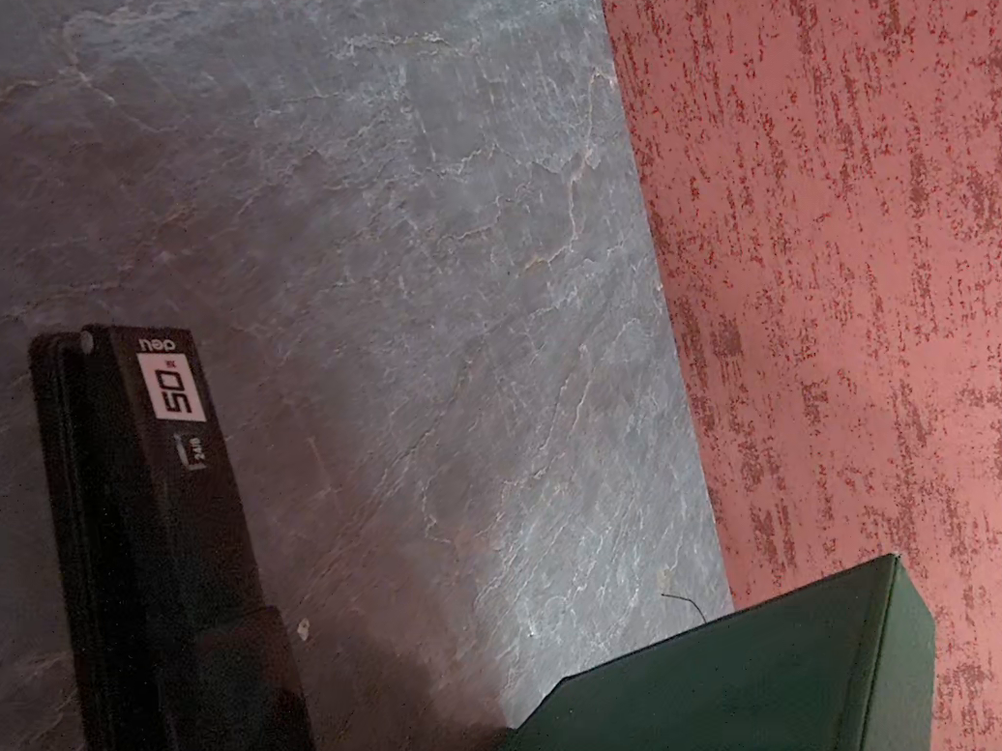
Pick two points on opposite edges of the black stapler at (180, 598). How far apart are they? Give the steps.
Real size ≈ 5.7 cm
Opposite edges: (67, 615), (261, 586)
Size in the image = √((261 - 67)² + (615 - 586)²) = 196 px
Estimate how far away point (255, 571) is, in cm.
18.7
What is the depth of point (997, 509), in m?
0.623
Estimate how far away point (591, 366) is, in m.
0.475
